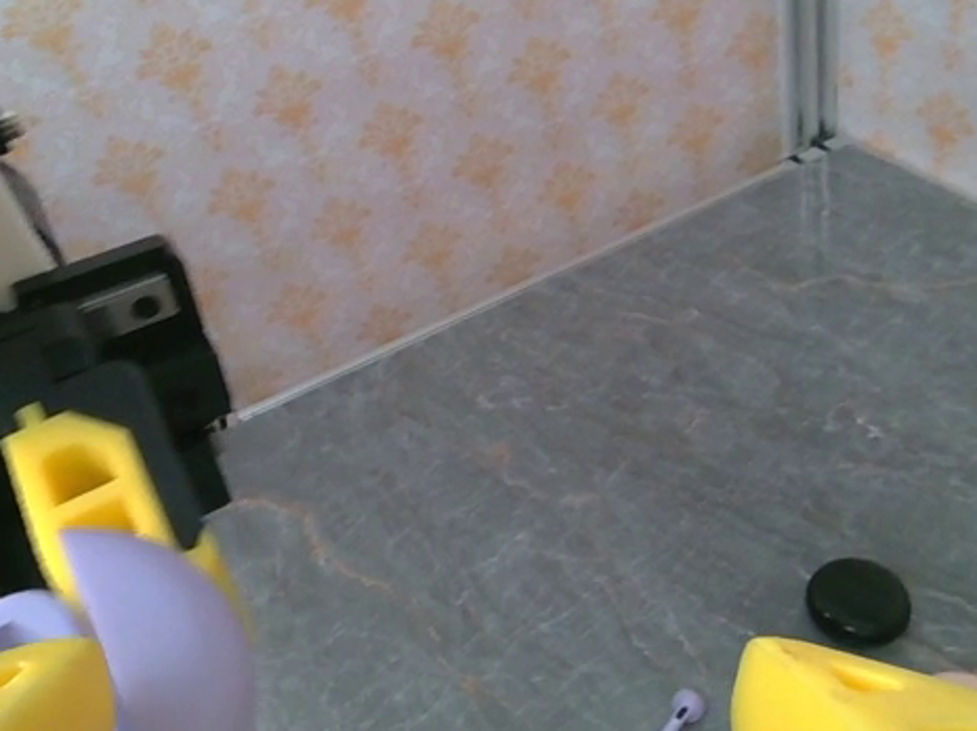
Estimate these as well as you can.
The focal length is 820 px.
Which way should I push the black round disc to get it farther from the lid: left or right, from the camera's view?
Right.
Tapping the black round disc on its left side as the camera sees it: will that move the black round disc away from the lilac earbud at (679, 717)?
Yes.
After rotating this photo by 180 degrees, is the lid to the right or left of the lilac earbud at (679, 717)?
Right.
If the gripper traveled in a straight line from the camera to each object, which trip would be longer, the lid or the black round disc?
The black round disc.
